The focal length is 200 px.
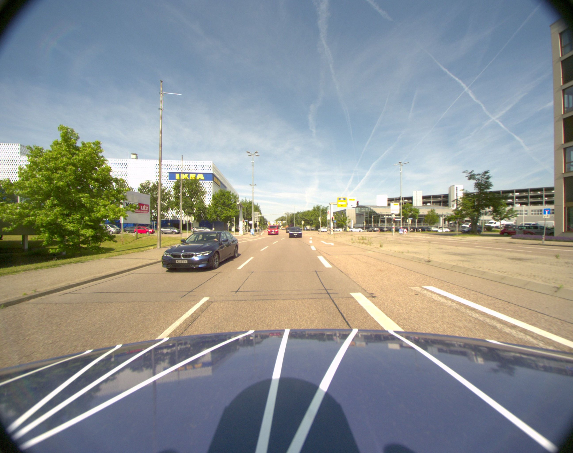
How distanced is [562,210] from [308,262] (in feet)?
116

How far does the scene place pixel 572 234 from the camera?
76.2ft

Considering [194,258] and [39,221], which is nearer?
[194,258]

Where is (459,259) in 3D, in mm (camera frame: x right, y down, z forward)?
(7049, 1271, 8263)

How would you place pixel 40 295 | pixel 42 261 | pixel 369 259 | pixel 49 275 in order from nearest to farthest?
pixel 40 295
pixel 49 275
pixel 369 259
pixel 42 261

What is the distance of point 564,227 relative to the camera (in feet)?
79.2

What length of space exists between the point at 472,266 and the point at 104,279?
480 inches

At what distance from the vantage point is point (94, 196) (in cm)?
1335

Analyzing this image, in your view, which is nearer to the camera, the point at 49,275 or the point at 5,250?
the point at 49,275

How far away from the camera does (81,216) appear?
12.5m

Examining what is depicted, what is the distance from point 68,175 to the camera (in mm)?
12520

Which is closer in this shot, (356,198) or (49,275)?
(49,275)

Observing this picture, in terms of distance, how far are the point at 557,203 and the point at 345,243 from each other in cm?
2876

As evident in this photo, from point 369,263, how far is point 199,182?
72872mm

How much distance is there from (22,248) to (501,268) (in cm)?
4186

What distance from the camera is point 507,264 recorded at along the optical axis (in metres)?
7.28

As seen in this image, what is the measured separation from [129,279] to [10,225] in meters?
12.5

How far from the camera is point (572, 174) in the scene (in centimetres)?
2325

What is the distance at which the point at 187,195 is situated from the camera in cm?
7042

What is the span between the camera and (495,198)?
3442 centimetres

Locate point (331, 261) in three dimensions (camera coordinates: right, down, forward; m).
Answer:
(2.06, 1.53, 9.52)

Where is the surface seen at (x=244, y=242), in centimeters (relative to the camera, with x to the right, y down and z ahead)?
(-483, 149, 2261)

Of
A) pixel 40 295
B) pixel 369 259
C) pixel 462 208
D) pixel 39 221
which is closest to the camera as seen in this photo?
pixel 40 295
